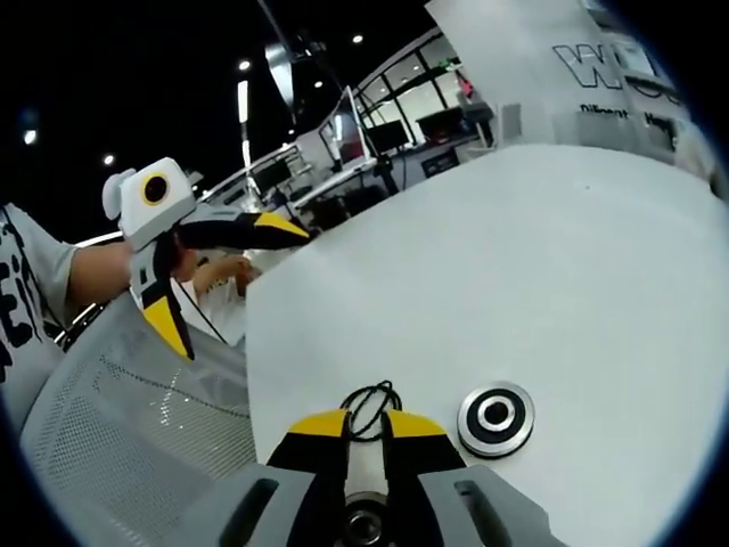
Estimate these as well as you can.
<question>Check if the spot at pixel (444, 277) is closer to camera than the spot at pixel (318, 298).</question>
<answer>yes</answer>
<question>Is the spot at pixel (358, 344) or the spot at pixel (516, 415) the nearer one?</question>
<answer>the spot at pixel (516, 415)</answer>
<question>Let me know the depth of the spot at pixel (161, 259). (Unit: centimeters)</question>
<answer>14.8 cm</answer>
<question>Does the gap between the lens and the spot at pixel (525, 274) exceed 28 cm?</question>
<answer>no</answer>
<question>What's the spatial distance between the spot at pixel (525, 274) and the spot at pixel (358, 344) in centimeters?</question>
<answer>17.3 cm</answer>
